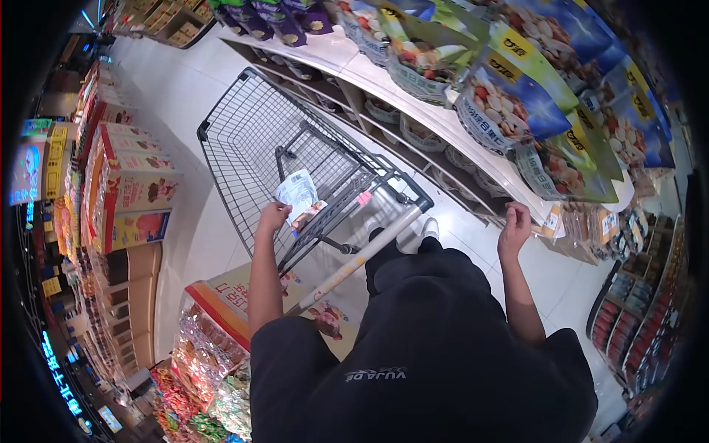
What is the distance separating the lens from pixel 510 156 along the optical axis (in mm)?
538

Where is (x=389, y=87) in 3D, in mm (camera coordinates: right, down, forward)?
(96, -402, 569)

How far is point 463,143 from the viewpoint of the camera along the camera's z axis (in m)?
0.56

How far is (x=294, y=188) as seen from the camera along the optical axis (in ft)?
3.06

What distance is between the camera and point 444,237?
4.389 ft

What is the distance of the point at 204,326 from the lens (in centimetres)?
75.2

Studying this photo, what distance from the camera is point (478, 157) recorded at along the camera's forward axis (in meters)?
0.56

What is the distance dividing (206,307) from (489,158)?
3.704 ft

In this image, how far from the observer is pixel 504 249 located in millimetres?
390

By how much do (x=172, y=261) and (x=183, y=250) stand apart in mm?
227

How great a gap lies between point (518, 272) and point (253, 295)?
543 millimetres

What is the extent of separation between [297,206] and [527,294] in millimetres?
856

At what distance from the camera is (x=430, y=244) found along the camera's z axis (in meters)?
1.24

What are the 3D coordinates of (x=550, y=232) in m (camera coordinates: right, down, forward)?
(0.775, 0.027, 0.659)

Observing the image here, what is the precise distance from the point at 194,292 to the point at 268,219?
0.57 metres

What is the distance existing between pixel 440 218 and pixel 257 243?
3.686ft

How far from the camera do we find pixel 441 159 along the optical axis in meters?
0.89

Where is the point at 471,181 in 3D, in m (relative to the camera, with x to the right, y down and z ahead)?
(0.497, -0.188, 0.878)
